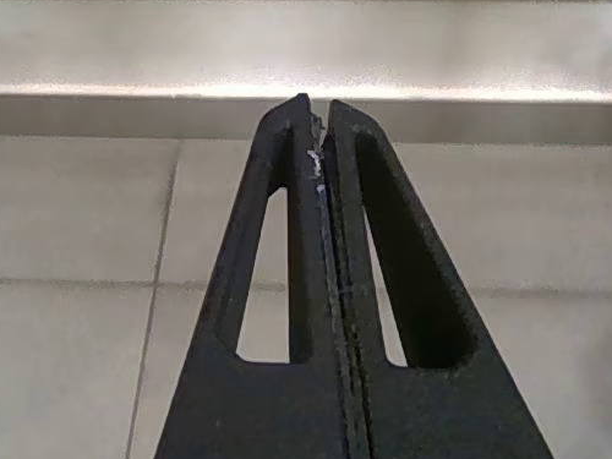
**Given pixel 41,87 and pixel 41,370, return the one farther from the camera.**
pixel 41,87

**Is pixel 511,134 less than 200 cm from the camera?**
yes

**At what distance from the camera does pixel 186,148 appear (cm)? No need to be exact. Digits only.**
106

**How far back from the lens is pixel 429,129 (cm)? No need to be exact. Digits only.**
105

